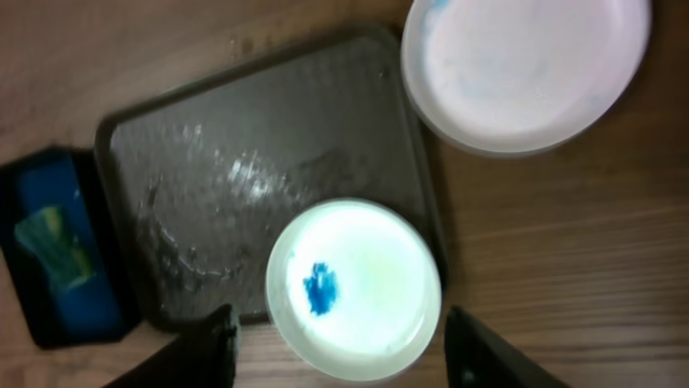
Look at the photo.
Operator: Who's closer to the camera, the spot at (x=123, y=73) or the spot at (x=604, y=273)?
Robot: The spot at (x=604, y=273)
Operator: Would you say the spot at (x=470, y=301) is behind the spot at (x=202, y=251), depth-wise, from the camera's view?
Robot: No
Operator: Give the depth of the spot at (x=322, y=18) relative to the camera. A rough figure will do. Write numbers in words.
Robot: Three hundred sixty millimetres
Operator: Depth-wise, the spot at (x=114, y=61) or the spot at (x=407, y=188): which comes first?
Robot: The spot at (x=407, y=188)
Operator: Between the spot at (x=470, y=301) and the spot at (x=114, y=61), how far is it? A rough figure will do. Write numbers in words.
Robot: Five hundred eleven millimetres
